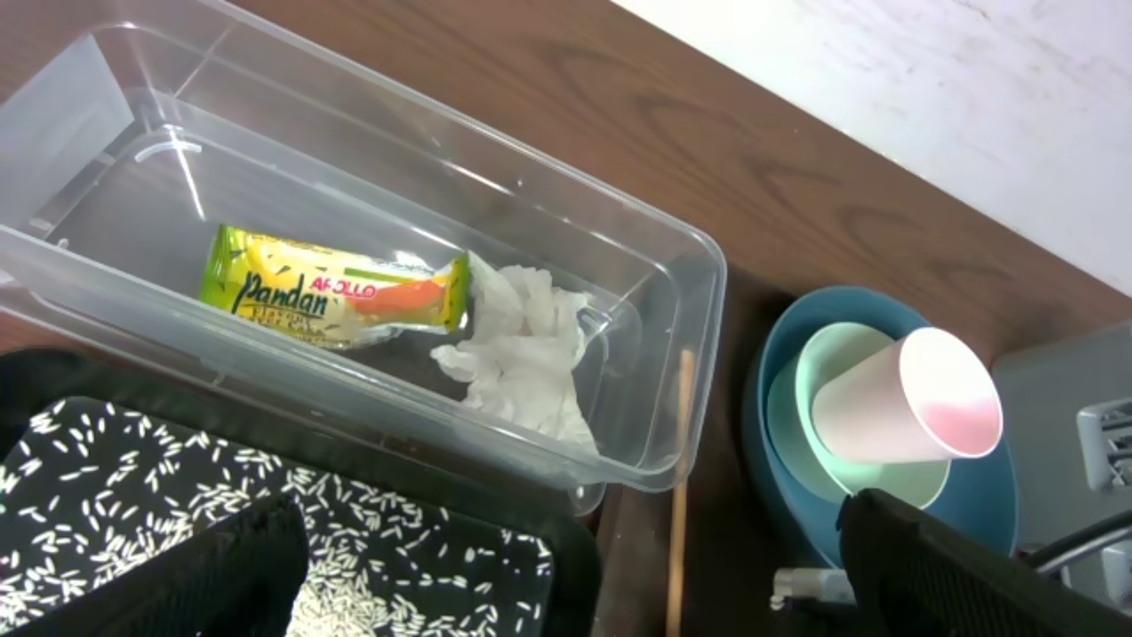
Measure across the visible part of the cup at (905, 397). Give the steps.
True size ≈ 6.9 cm
Opposite edges: (902, 338), (910, 460)
Size in the image = √((910 - 902)² + (460 - 338)²) = 122 px
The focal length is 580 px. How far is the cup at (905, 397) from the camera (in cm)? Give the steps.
Distance from the camera = focal length · true size / size in the image = 580 · 6.9 / 122 = 32.8 cm
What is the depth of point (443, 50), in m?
0.416
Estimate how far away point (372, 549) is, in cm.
27.4
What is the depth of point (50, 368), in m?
0.245
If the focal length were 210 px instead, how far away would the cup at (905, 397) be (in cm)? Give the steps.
Distance from the camera = focal length · true size / size in the image = 210 · 6.9 / 122 = 11.9 cm
